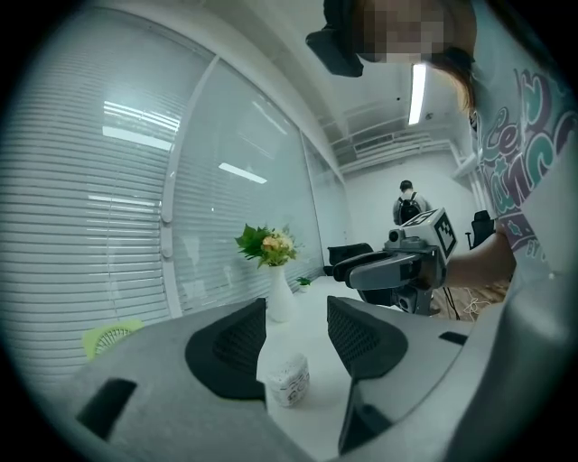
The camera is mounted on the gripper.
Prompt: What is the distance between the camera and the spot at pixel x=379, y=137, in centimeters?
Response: 226.9 cm

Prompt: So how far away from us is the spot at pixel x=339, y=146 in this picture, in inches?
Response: 108.4 in

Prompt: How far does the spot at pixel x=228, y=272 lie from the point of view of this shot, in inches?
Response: 18.2 in

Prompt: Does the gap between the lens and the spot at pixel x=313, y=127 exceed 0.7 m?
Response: yes

